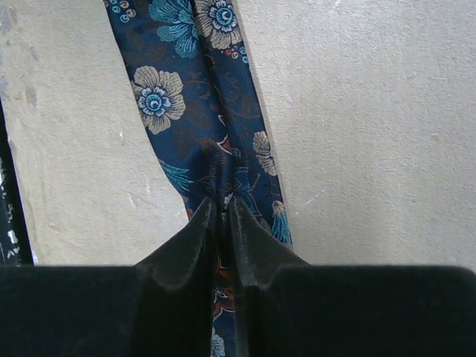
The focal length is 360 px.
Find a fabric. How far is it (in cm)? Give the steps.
Pixel: (168, 2)
Edge pixels: (143, 121), (254, 89)
Size in pixels = √((254 - 143)² + (121 - 89)²) = 116 px
Actual size ≈ 4.6 cm
Distance from the camera = focal length × actual size / size in pixels = 360 × 4.6 / 116 = 14.3 cm
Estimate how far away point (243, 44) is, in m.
0.138
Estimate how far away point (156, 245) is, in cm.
16.9
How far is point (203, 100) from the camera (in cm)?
13.8
